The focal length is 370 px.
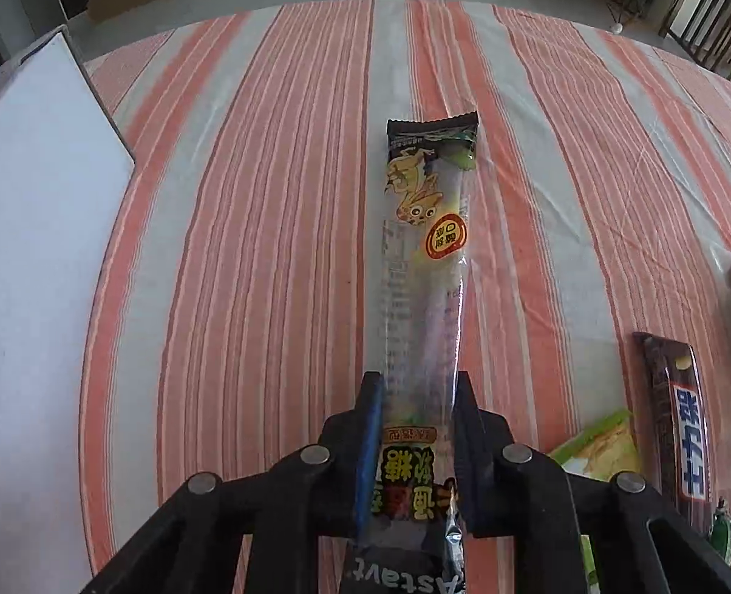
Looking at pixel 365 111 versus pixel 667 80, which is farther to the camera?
pixel 667 80

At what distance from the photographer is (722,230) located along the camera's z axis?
14.9cm

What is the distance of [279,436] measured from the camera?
12.4 centimetres

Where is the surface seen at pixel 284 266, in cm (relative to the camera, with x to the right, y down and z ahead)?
(-3.3, -1.2, 14.9)

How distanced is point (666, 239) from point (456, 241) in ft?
0.423

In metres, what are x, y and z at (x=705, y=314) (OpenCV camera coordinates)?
(0.170, 0.010, 0.131)

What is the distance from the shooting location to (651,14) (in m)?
1.180

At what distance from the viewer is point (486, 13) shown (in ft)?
0.775

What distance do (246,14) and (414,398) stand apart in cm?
33.2

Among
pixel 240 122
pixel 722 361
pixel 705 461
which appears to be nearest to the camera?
pixel 705 461

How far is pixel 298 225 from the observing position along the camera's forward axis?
0.513 ft

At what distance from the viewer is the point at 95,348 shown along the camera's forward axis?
0.139m

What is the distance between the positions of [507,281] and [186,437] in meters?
0.141

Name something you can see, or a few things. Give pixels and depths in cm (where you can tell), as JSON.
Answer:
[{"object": "chocolate bar", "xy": [680, 417], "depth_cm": 9.6}, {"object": "striped table", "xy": [264, 211], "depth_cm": 16.0}, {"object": "long candy packet", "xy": [425, 259]}]

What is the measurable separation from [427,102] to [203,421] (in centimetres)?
19.0

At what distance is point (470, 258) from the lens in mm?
147

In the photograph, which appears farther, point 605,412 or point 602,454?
point 605,412

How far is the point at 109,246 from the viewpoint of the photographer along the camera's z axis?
159 millimetres
